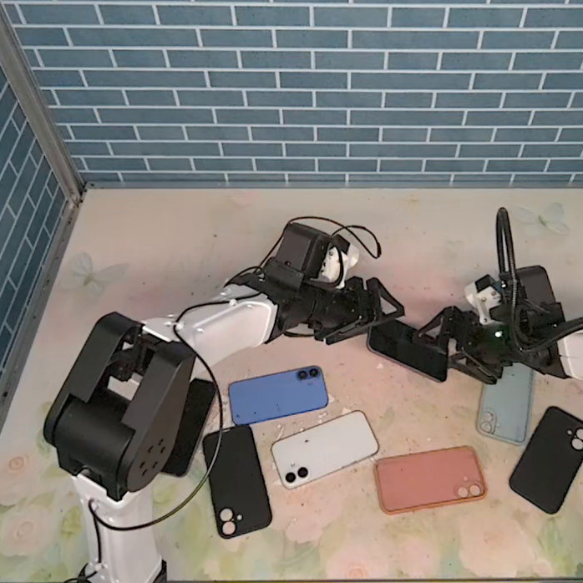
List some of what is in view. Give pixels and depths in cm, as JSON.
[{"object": "blue phone", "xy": [262, 397], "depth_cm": 95.4}, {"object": "white phone", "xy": [338, 442], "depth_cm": 90.2}, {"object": "pink phone case", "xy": [422, 479], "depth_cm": 87.1}, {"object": "black phone case", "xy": [238, 485], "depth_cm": 85.9}]
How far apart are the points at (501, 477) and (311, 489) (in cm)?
27.1
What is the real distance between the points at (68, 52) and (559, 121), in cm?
88.5
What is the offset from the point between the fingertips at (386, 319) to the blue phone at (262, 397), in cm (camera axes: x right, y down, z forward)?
-19.0, 12.6, 3.4
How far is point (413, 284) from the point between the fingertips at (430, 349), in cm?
15.8
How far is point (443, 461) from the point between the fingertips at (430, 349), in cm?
16.6
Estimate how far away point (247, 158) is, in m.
1.221
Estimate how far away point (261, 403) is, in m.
0.941
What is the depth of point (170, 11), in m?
0.982
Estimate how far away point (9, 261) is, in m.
1.050
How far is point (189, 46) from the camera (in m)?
1.028
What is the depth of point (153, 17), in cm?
98.9
